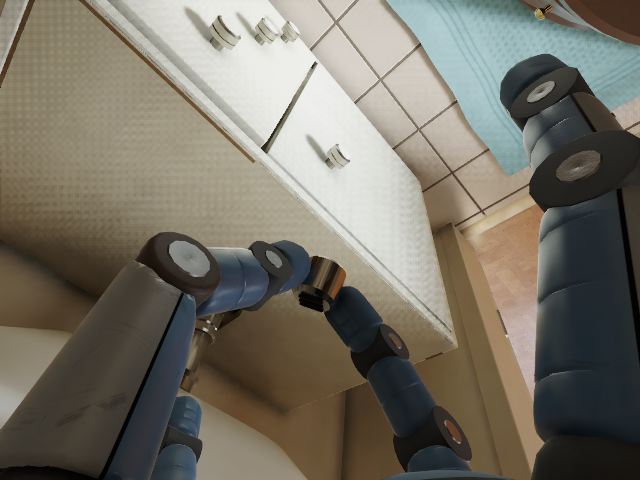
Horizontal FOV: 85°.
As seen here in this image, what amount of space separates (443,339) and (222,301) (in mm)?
500

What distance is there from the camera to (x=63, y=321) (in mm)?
525

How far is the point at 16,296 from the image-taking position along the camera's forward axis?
498mm

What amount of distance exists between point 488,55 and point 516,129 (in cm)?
19.7

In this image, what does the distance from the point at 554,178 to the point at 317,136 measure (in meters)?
0.488

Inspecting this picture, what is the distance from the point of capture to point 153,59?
336 mm

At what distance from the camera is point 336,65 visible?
830 millimetres

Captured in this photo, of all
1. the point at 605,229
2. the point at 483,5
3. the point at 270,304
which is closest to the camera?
the point at 605,229

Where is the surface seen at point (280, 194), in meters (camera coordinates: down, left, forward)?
(-0.053, 0.046, 0.410)

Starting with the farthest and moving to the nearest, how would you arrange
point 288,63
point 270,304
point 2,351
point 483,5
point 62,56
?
point 483,5
point 288,63
point 270,304
point 62,56
point 2,351

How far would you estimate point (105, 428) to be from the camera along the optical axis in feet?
0.171

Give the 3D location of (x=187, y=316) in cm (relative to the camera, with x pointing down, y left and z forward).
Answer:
(1.8, 3.1, 8.1)

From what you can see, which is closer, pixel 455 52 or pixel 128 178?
pixel 128 178

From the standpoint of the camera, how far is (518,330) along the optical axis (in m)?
1.310

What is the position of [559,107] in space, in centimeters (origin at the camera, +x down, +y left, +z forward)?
(-3.5, -6.4, 9.4)

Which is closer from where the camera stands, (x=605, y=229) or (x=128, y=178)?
(x=605, y=229)

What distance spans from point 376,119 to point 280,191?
58.1cm

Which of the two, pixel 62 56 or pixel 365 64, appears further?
pixel 365 64

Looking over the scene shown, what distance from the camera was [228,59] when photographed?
428mm

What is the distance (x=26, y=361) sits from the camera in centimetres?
23.8

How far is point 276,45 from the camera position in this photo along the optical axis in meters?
0.607

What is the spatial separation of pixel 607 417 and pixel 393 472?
78.0cm

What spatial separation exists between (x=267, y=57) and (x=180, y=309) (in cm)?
55.3
